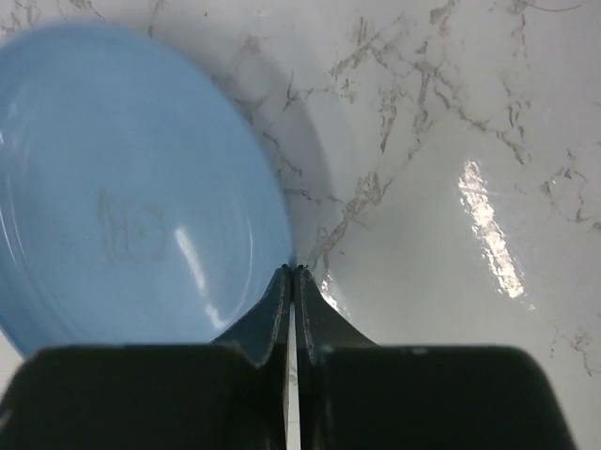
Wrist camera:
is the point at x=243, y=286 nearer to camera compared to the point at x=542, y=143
no
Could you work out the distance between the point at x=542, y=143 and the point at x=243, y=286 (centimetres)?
approximately 13.7 centimeters
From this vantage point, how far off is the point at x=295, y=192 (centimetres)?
approximately 17.0 centimeters
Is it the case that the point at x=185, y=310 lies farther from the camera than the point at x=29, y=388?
yes
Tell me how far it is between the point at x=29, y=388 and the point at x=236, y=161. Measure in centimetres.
approximately 13.9 centimeters
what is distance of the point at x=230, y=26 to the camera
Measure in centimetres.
approximately 16.4 centimeters
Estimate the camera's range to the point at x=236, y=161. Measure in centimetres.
approximately 16.4 centimeters
